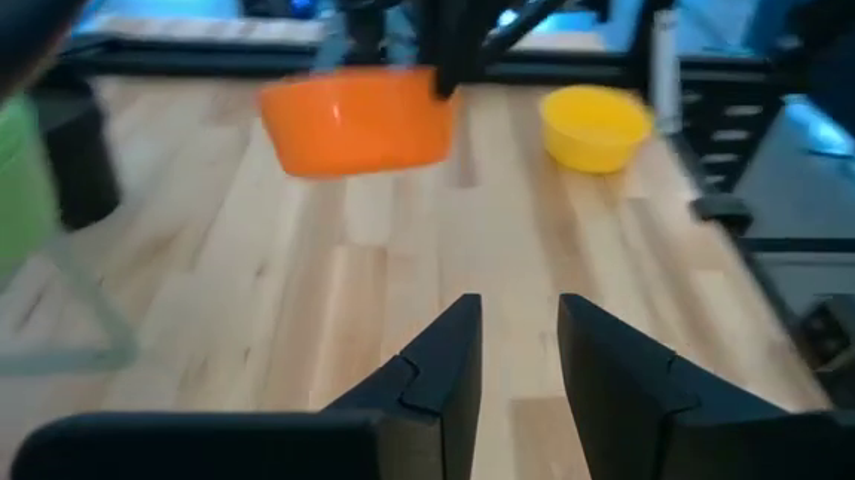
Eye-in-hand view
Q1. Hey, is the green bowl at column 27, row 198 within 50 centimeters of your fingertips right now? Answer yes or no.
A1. Yes.

